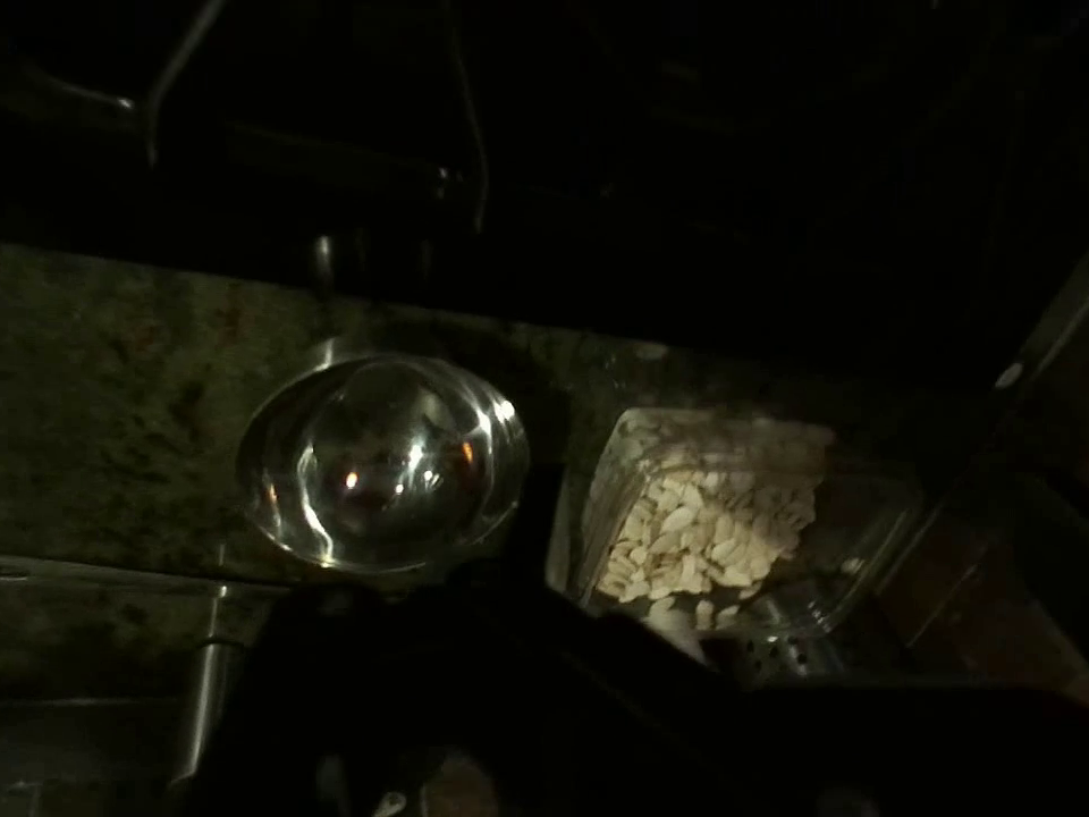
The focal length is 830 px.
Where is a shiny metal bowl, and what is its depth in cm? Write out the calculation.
Location: (386, 466)
Endpoints: (242, 491), (525, 434)
Size in the image = sqrt((525 - 242)^2 + (491 - 434)^2) = 289 px
Real size: about 12.8 cm
Depth = focal length * real size / size in the image = 830 * 12.8 / 289 = 36.8 cm
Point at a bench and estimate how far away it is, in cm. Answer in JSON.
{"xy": [93, 386], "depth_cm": 35.0}
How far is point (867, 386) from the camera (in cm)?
48.3
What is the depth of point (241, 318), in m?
0.349
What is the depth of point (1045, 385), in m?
0.519
